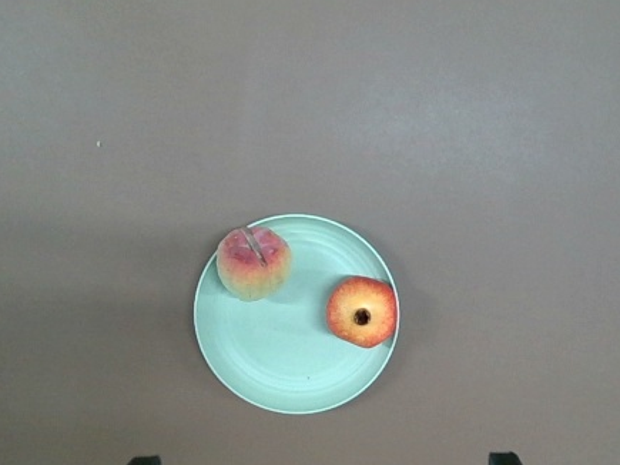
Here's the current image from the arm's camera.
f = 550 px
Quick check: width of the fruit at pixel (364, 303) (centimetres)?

~7.4 centimetres

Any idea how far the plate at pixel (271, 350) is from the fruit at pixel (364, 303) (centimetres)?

~13.3 centimetres

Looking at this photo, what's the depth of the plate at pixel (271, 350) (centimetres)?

~62.5 centimetres

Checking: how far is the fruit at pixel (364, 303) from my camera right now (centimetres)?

~56.7 centimetres

